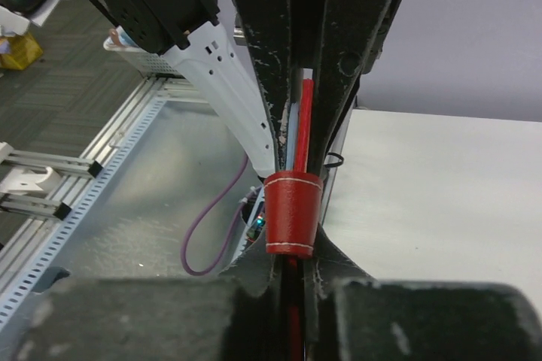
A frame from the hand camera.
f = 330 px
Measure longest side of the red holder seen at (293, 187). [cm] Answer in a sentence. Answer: Physically, the red holder seen at (293, 187) is about 2.4 centimetres in length.
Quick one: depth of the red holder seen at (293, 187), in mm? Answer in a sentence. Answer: The red holder seen at (293, 187) appears at a camera distance of 94 millimetres.
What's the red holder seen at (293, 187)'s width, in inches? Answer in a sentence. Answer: A gripper closing on the red holder seen at (293, 187) needs an opening of about 0.6 inches.
